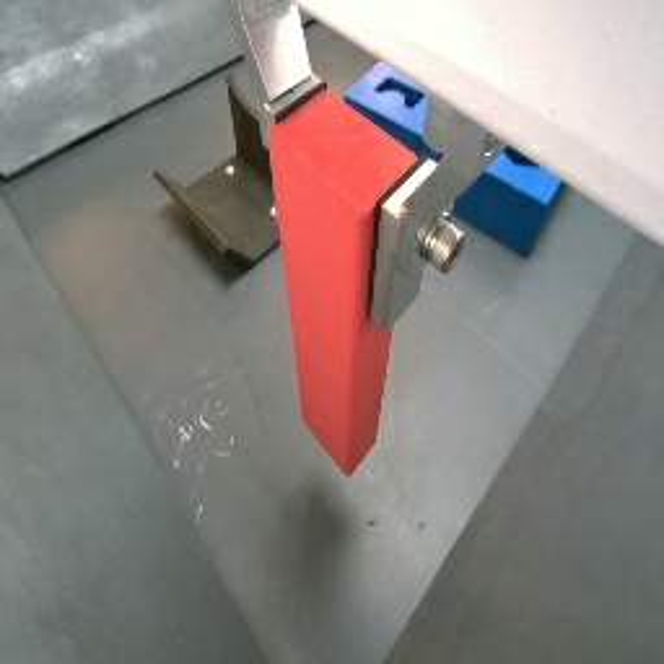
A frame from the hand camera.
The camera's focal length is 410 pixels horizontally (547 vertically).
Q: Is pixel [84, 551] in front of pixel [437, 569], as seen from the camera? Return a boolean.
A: true
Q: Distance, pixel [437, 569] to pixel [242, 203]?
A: approx. 31.4 centimeters
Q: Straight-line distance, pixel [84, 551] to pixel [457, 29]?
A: approx. 24.1 centimeters
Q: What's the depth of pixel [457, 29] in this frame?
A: approx. 7.3 centimeters
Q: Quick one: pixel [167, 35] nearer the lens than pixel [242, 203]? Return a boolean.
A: false
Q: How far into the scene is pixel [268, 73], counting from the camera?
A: approx. 11.7 centimeters
